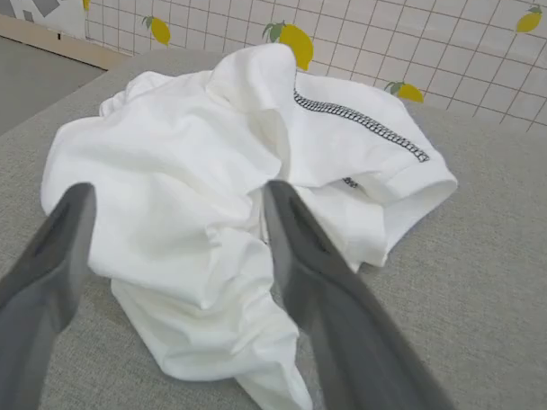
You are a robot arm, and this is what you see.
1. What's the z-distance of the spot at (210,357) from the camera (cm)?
~20.2 centimeters
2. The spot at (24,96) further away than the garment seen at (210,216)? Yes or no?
yes
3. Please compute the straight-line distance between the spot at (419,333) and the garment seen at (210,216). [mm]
~128 millimeters
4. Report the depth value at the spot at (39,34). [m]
~1.161 meters
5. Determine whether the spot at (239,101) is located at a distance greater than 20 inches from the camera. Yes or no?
no
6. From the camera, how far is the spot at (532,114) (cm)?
~96.0 centimeters
